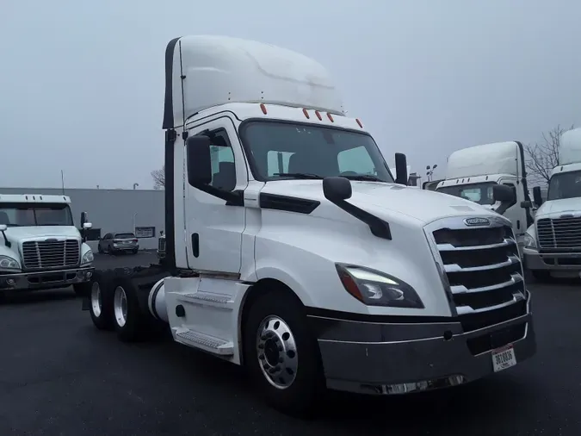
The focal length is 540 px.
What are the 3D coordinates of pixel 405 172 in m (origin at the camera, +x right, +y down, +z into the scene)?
(1.45, -0.57, 6.79)

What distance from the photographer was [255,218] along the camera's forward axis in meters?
5.06

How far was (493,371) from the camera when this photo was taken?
13.4ft

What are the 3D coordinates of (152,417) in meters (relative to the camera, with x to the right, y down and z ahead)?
(-1.19, 1.72, 4.66)

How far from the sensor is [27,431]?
447 cm

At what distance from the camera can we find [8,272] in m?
12.4

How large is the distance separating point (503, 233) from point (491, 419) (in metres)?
1.52

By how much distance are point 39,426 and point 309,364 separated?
7.77ft

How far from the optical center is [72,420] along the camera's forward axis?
467cm

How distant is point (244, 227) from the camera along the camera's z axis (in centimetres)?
514

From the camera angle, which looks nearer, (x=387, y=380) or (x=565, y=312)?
(x=387, y=380)

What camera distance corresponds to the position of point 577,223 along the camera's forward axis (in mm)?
11797

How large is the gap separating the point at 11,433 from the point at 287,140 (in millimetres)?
3594

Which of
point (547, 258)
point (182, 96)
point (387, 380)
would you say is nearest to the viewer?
point (387, 380)

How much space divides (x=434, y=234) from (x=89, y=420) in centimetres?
330

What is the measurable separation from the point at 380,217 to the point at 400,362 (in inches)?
43.4

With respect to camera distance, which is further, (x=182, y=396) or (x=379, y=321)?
(x=182, y=396)

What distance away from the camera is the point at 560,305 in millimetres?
9656

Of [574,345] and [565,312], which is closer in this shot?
[574,345]

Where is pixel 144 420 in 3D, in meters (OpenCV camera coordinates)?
(-1.25, 1.72, 4.61)

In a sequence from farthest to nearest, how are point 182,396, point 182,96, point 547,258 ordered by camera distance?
point 547,258, point 182,96, point 182,396

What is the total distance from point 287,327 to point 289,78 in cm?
321

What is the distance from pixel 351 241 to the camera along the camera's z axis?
4316mm
